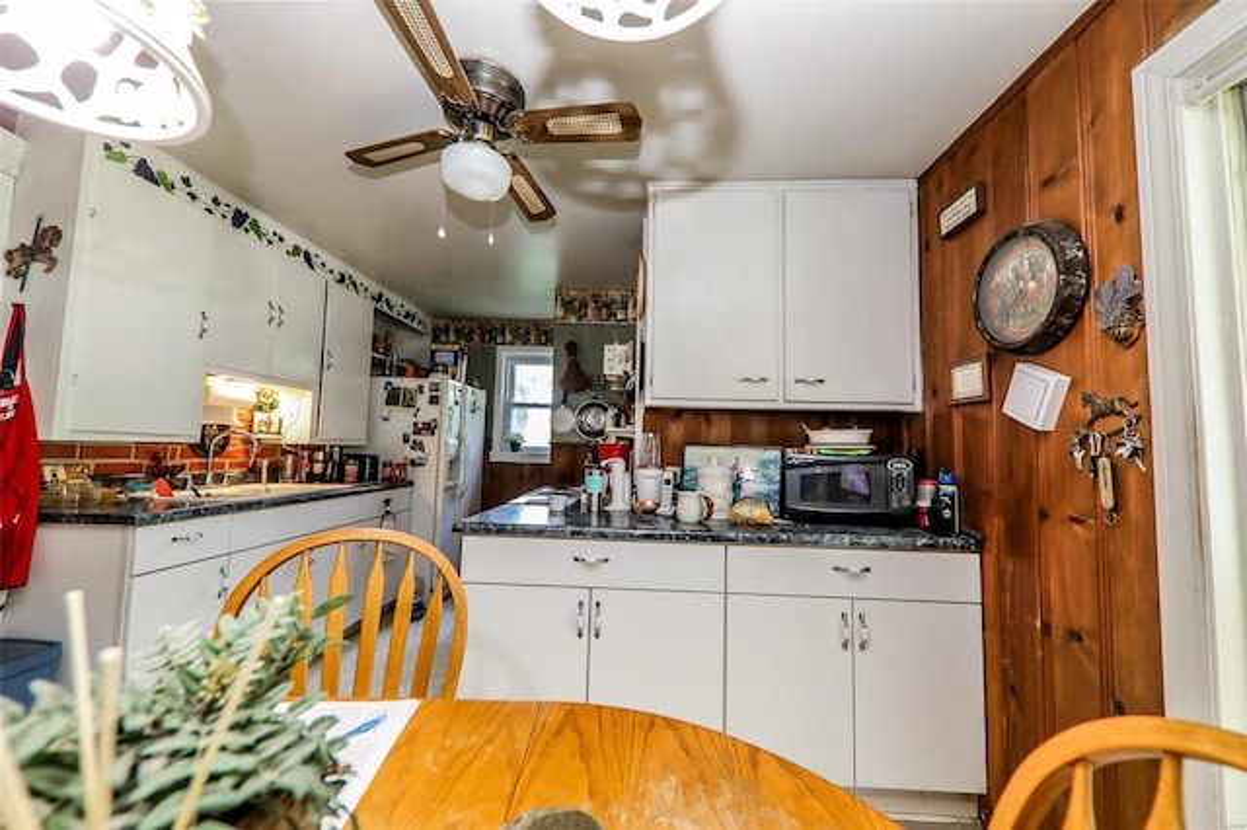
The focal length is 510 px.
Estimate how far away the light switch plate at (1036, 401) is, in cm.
149.0
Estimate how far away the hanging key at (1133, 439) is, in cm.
119.8
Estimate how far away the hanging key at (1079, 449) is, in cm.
135.4
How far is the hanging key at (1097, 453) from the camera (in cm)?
129.9
